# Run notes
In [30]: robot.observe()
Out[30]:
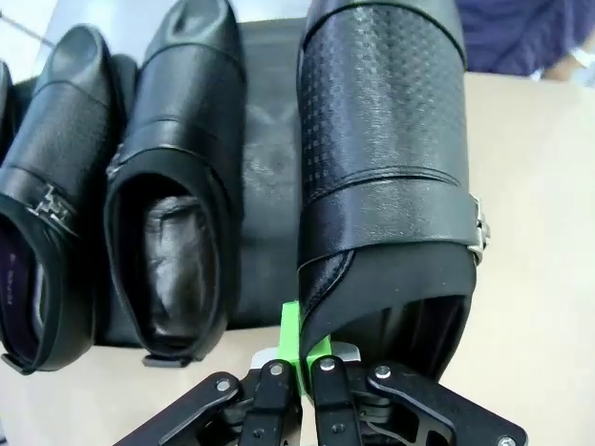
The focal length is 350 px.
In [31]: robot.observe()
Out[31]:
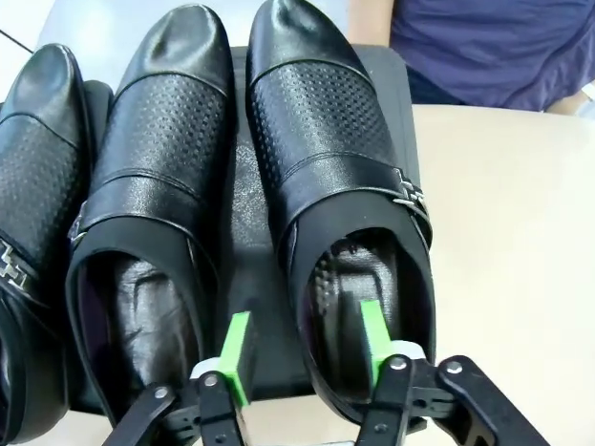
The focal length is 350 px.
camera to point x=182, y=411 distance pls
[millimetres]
89 mm
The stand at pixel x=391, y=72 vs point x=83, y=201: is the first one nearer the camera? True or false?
False
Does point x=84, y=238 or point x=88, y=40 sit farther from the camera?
Point x=88, y=40
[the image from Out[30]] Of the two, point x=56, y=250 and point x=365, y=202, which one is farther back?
Point x=56, y=250
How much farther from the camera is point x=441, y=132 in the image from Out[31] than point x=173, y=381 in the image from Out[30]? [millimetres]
51 mm
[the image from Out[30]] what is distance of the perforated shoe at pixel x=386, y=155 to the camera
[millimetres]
105 mm
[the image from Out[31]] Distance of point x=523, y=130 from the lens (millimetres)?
377 mm
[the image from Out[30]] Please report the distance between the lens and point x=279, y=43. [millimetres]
259 mm
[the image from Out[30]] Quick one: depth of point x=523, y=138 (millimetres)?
379 mm
